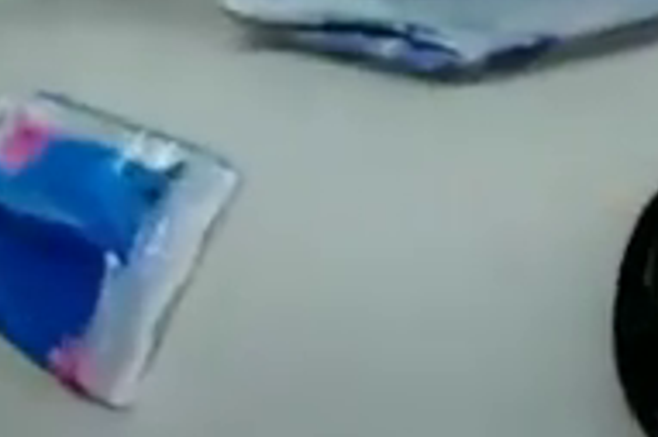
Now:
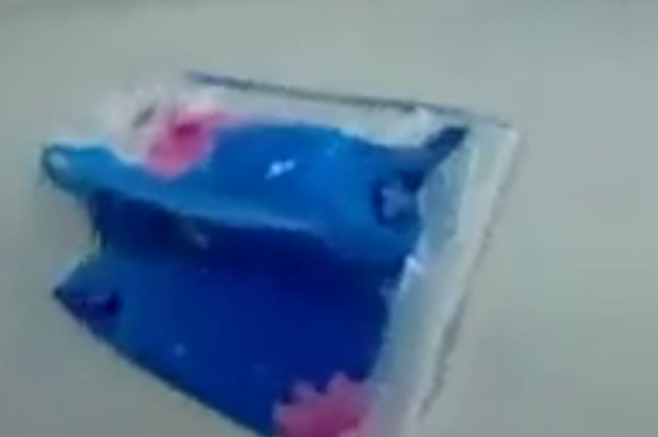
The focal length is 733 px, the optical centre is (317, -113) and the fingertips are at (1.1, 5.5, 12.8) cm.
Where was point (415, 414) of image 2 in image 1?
[135, 369]
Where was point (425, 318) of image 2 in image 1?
[145, 300]
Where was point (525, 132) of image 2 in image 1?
[244, 175]
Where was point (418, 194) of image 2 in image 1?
[151, 210]
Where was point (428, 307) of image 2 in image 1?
[148, 293]
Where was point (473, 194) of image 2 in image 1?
[187, 216]
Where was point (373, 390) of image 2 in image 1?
[92, 344]
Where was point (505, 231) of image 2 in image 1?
[218, 248]
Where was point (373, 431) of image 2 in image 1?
[92, 373]
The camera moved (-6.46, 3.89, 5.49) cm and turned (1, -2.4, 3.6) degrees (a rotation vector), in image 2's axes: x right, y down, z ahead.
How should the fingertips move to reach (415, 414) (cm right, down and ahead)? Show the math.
Match in image 1: (135, 369)
Lens distortion: too large to triangulate
Depth: about 14.2 cm
Right of the camera: about 2.4 cm
Down from the camera: about 12.8 cm
Offset = (right, down, depth) - fingertips = (2.4, 12.8, 14.2) - (1.1, 5.5, 12.8) = (1.3, 7.3, 1.4) cm
Between the fingers? no
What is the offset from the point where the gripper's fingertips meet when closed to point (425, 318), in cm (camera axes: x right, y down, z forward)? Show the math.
Match in image 1: (145, 300)
Lens distortion: too large to triangulate
Depth: about 14.7 cm
Right of the camera: about 2.5 cm
Down from the camera: about 10.0 cm
Offset = (right, down, depth) - fingertips = (2.5, 10.0, 14.7) - (1.1, 5.5, 12.8) = (1.4, 4.5, 1.9) cm
Between the fingers? no
